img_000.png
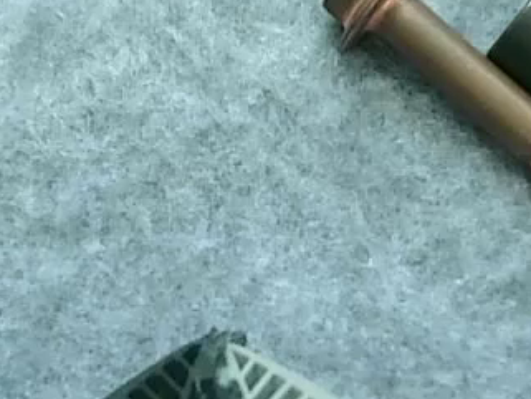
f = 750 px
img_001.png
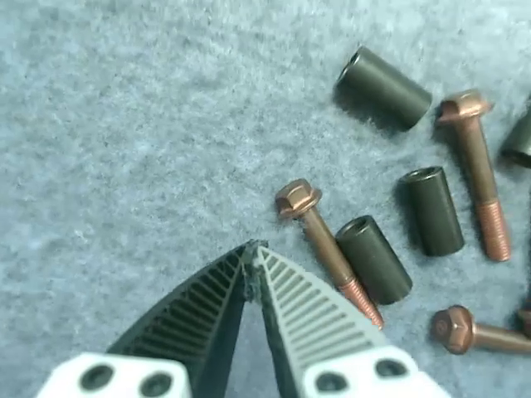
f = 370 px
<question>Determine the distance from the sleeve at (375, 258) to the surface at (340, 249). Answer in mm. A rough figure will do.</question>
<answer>15</answer>
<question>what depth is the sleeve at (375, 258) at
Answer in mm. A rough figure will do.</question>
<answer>150</answer>
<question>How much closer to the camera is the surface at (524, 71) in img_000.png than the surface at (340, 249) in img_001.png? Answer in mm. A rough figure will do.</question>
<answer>25</answer>
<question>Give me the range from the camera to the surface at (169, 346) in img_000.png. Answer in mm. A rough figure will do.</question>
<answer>135</answer>
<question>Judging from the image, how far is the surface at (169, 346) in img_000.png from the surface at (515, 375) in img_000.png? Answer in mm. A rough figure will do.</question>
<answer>63</answer>
